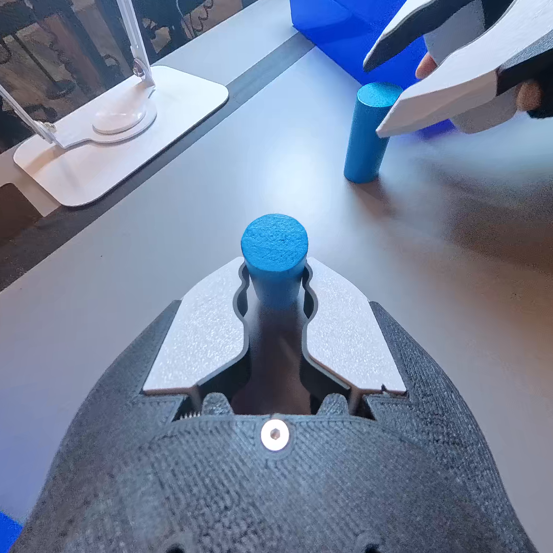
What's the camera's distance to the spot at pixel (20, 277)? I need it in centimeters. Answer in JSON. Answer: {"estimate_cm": 19.4}
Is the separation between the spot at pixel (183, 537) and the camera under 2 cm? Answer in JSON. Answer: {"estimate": false}
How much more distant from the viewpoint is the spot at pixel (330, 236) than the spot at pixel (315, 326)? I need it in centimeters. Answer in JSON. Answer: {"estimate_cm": 9.8}
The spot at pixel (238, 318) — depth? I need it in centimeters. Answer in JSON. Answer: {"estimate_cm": 8.6}
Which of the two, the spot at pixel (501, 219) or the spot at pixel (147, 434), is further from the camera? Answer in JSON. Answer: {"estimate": "spot at pixel (501, 219)"}
